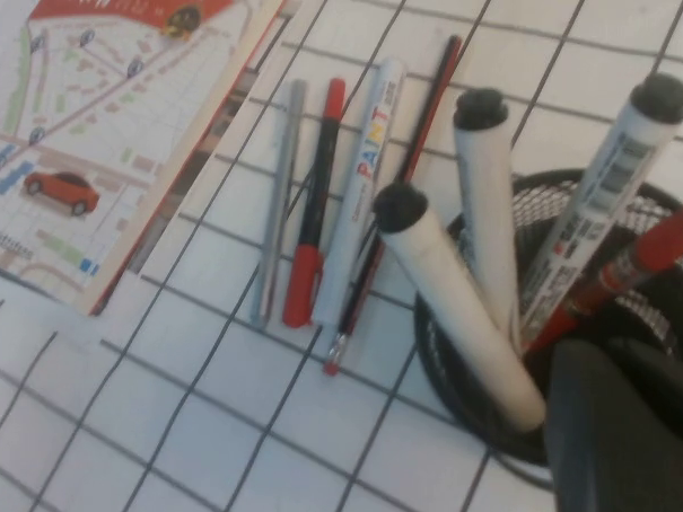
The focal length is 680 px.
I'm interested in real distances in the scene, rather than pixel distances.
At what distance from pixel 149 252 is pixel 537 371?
0.22 m

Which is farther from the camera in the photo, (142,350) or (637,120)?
(142,350)

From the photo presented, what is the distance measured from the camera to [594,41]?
34.8 cm

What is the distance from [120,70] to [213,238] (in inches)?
5.15

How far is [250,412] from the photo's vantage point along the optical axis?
1.070 ft

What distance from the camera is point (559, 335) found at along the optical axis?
0.839 ft

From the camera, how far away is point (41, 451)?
1.157 ft

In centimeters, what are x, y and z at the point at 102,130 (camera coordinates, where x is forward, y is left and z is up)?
(40.4, 14.1, 7.4)

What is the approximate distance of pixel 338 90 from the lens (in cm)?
37.8

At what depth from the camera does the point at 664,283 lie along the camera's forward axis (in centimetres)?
25.2

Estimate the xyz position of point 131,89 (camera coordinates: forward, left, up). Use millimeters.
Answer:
(410, 125, 100)

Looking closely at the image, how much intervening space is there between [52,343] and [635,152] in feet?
1.03

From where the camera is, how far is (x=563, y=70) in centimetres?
34.7

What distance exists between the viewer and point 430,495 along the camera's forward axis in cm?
28.7

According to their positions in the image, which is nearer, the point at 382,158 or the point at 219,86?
the point at 382,158

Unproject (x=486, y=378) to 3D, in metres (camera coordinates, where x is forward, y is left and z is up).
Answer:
(0.220, -0.046, -0.039)

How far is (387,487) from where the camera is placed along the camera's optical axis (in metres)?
0.29

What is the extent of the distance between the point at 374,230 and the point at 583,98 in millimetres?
120

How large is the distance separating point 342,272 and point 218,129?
13.1 centimetres

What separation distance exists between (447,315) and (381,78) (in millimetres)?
197

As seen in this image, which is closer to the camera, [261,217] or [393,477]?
[393,477]

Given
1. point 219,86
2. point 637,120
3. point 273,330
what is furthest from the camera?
point 219,86

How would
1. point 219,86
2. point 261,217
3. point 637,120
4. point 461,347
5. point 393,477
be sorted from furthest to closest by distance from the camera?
point 219,86 > point 261,217 > point 393,477 > point 461,347 > point 637,120
